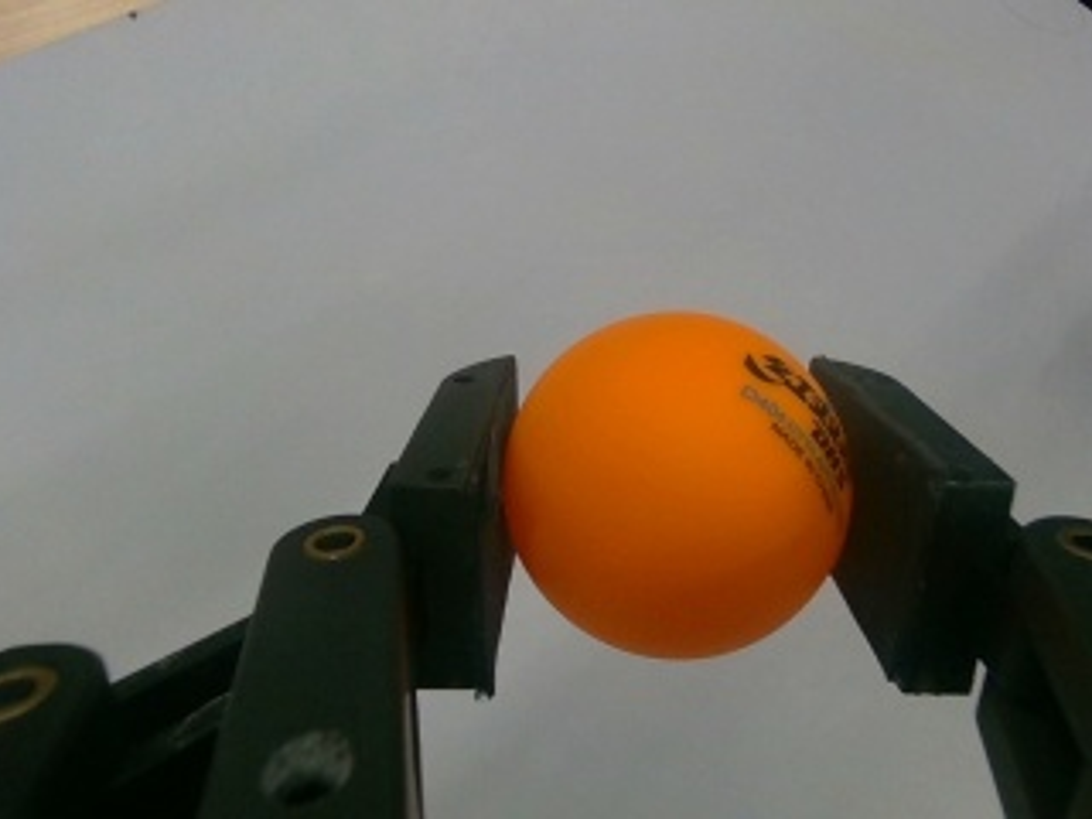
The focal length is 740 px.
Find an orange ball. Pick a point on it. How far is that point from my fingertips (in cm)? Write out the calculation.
Where the fingertips would meet: pixel (654, 451), depth ≈ 11.2 cm
Orange ball: pixel (680, 489), depth ≈ 8.0 cm
Forward = object depth - fingertip depth = 8.0 - 11.2 = -3.2 cm
Right of the fingertips ≈ 0.0 cm
Down from the fingertips ≈ 0.2 cm
Straight-line distance = √(forward² + right² + down²) = √((-3.2)² + 0.0² + 0.2²) = 3.2 cm
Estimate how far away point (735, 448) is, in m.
0.081
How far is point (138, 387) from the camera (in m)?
0.206
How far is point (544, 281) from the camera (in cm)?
24.9
